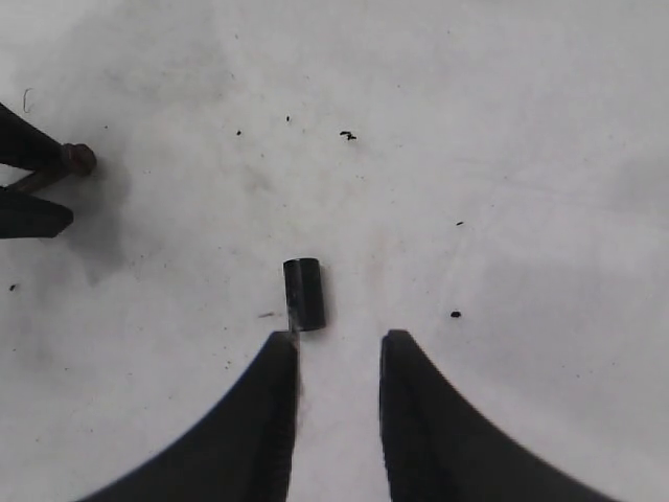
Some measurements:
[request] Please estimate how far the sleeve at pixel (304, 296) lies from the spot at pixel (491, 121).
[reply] Approximately 13.1 centimeters.
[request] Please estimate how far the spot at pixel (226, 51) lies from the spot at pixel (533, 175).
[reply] Approximately 18.7 centimeters.
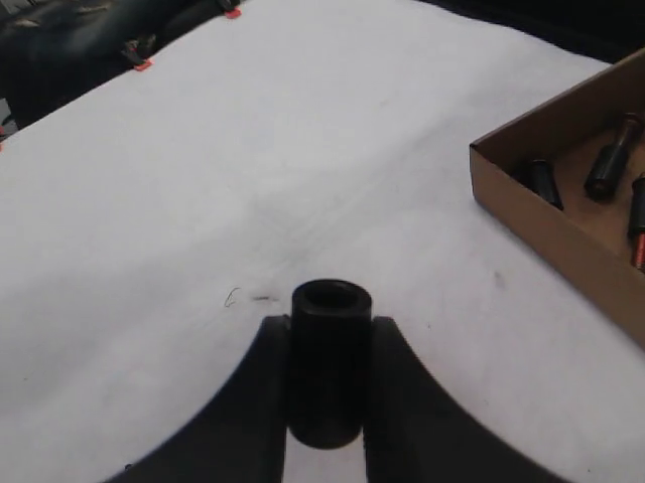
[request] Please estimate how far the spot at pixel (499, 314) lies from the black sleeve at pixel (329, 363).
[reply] Approximately 21.1 centimeters.
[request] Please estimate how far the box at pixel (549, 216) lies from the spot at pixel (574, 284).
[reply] Approximately 4.5 centimeters.
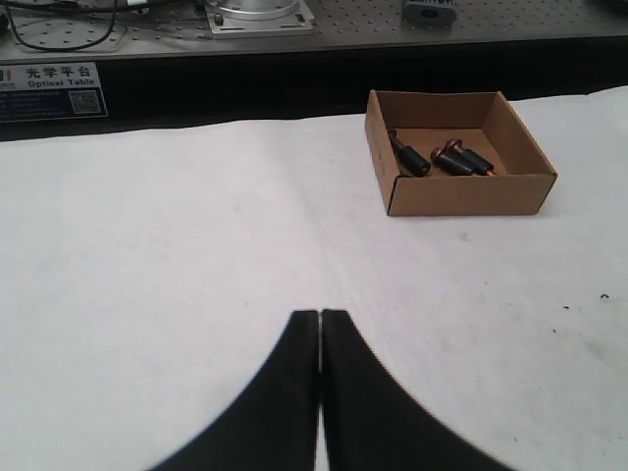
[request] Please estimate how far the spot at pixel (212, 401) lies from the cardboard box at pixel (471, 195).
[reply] Approximately 28.1 centimeters.
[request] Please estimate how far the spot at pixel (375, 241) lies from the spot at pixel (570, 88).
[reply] Approximately 45.6 centimeters.
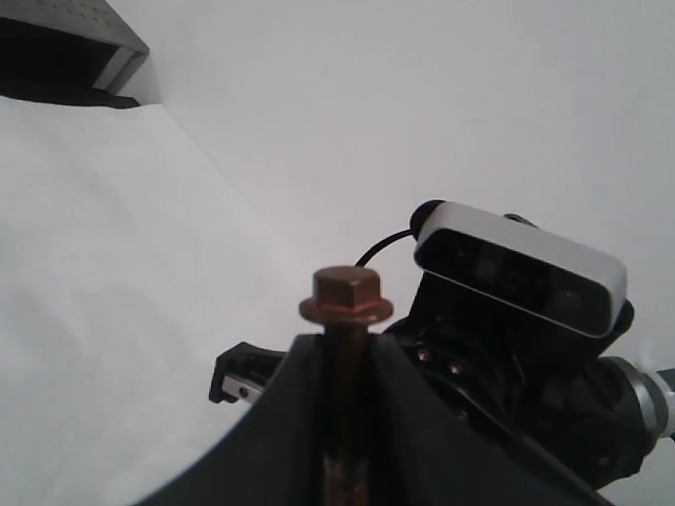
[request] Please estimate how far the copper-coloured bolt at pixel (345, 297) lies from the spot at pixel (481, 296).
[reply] Approximately 10.6 centimeters.
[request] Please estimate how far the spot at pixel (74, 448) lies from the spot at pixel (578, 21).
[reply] Approximately 63.7 centimeters.
